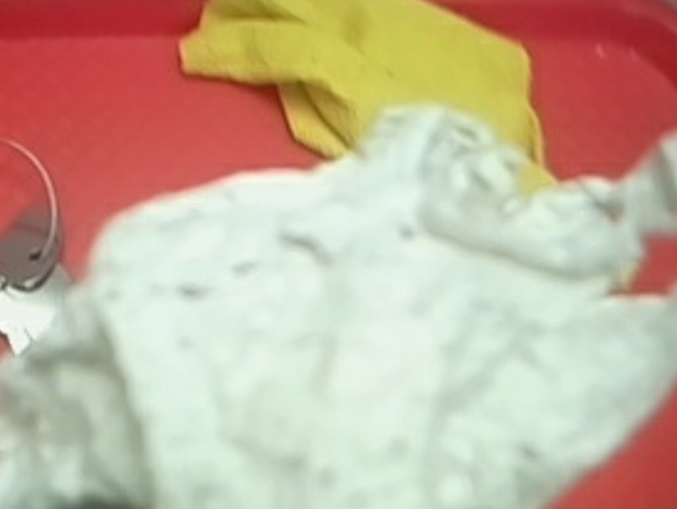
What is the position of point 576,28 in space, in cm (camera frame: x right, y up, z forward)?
(9.6, 9.2, 34.3)

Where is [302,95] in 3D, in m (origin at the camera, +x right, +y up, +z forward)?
(-0.013, 0.059, 0.312)

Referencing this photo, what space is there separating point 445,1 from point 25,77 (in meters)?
0.161

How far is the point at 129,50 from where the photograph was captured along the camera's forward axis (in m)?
0.313

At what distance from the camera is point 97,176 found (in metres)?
0.296

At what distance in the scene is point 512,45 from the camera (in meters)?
0.325

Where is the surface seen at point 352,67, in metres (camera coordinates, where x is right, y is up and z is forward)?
(0.005, 0.067, 0.302)

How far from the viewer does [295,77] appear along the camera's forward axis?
0.991ft

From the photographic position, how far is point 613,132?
33.8 cm

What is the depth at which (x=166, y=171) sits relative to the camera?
0.301m

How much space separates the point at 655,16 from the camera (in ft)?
1.119

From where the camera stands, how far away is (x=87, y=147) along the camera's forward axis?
11.77 inches

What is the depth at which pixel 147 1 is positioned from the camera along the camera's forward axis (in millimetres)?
309
